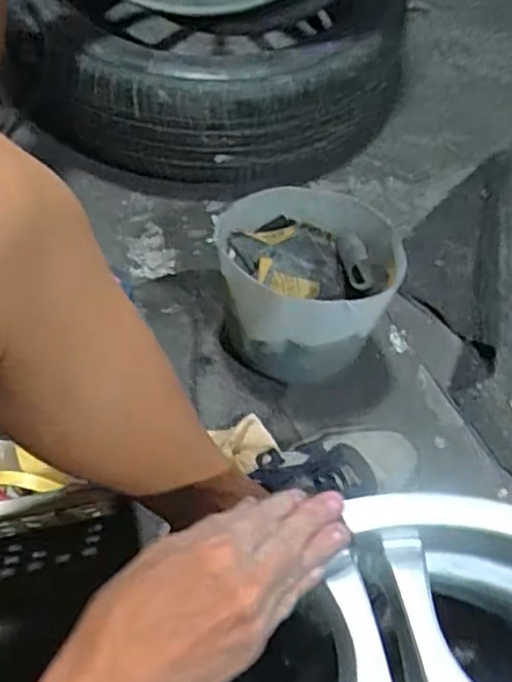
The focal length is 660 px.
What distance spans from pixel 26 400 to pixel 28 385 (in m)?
0.014

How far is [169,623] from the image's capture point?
0.316m

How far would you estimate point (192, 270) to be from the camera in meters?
0.791

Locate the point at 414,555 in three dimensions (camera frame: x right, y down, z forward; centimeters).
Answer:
(10.5, 14.3, 43.6)

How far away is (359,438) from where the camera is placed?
639 mm

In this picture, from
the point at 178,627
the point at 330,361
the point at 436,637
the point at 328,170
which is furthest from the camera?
the point at 328,170

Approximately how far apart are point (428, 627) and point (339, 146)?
61.5 centimetres

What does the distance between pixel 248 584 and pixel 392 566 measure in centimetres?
14.2

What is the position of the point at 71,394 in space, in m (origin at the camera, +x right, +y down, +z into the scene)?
(-0.093, 0.027, 0.336)

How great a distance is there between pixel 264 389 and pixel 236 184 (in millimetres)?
296

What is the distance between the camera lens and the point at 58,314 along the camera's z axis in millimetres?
300

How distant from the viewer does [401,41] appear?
3.109 ft

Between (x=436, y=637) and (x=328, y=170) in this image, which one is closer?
(x=436, y=637)

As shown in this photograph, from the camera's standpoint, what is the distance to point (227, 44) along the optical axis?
99.1 cm

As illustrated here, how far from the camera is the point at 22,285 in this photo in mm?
275

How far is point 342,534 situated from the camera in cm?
41.0

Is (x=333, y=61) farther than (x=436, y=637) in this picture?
Yes

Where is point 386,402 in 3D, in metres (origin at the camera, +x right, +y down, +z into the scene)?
(0.142, 0.067, 0.718)

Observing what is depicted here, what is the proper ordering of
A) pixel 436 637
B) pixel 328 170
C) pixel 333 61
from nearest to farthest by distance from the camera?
pixel 436 637, pixel 333 61, pixel 328 170

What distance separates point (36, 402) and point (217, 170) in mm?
555

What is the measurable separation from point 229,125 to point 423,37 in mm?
404

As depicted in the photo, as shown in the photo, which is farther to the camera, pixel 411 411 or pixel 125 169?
pixel 125 169

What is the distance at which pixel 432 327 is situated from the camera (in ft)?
2.472
